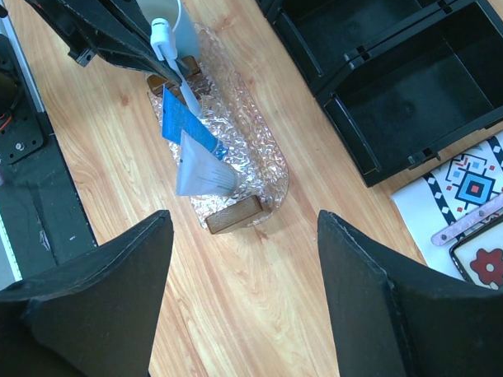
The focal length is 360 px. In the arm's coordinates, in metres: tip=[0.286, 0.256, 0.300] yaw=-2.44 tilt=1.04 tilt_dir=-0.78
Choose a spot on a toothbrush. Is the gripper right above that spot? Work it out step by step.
Toothbrush: at (171, 52)
Where the gripper would land: (278, 229)
Gap right in the image: about -0.071 m
Gap up in the image: about 0.139 m
Image right, in the arm's axes = (cos(yaw), sin(yaw)) = (cos(-2.44), sin(-2.44)) = (-0.764, -0.645)
Image up, in the arm's axes = (-sin(yaw), cos(yaw)) = (0.645, -0.764)
Move = gap right * image right + gap up * image up = -0.071 * (-0.764, -0.645) + 0.139 * (0.645, -0.764) = (0.144, -0.060) m
Goal = tip + move = (0.286, 0.256) + (0.144, -0.060) = (0.430, 0.196) m
Distance to move = sqrt(0.144^2 + (-0.060)^2) = 0.156 m
Lined up (within 0.02 m)? 0.156 >= 0.02, so no
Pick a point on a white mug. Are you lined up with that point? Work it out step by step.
White mug: at (162, 6)
Where the gripper would land: (278, 229)
Gap right in the image: about -0.124 m
Gap up in the image: about 0.256 m
Image right, in the arm's axes = (cos(yaw), sin(yaw)) = (cos(-2.44), sin(-2.44)) = (-0.764, -0.645)
Image up, in the arm's axes = (-sin(yaw), cos(yaw)) = (0.645, -0.764)
Move = gap right * image right + gap up * image up = -0.124 * (-0.764, -0.645) + 0.256 * (0.645, -0.764) = (0.260, -0.116) m
Goal = tip + move = (0.286, 0.256) + (0.260, -0.116) = (0.546, 0.140) m
Distance to move = sqrt(0.260^2 + (-0.116)^2) = 0.285 m
Lined up (within 0.02 m)? 0.285 >= 0.02, so no
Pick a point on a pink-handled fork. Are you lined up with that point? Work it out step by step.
Pink-handled fork: at (492, 204)
Where the gripper would land: (278, 229)
Gap right in the image: about 0.231 m
Gap up in the image: about 0.024 m
Image right, in the arm's axes = (cos(yaw), sin(yaw)) = (cos(-2.44), sin(-2.44)) = (-0.764, -0.645)
Image up, in the arm's axes = (-sin(yaw), cos(yaw)) = (0.645, -0.764)
Move = gap right * image right + gap up * image up = 0.231 * (-0.764, -0.645) + 0.024 * (0.645, -0.764) = (-0.161, -0.167) m
Goal = tip + move = (0.286, 0.256) + (-0.161, -0.167) = (0.125, 0.089) m
Distance to move = sqrt((-0.161)^2 + (-0.167)^2) = 0.232 m
Lined up (within 0.02 m)? 0.232 >= 0.02, so no
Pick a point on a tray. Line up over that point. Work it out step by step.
Tray: at (265, 159)
Where the gripper would land: (278, 229)
Gap right in the image: about -0.014 m
Gap up in the image: about 0.087 m
Image right, in the arm's axes = (cos(yaw), sin(yaw)) = (cos(-2.44), sin(-2.44)) = (-0.764, -0.645)
Image up, in the arm's axes = (-sin(yaw), cos(yaw)) = (0.645, -0.764)
Move = gap right * image right + gap up * image up = -0.014 * (-0.764, -0.645) + 0.087 * (0.645, -0.764) = (0.067, -0.057) m
Goal = tip + move = (0.286, 0.256) + (0.067, -0.057) = (0.353, 0.199) m
Distance to move = sqrt(0.067^2 + (-0.057)^2) = 0.088 m
Lined up before the move (within 0.02 m)? 0.088 >= 0.02, so no
